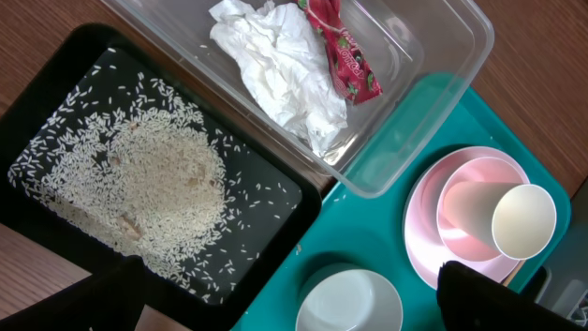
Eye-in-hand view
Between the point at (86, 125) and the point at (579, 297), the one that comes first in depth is the point at (86, 125).
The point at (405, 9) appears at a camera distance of 12.3 inches.
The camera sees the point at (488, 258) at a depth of 14.3 inches.
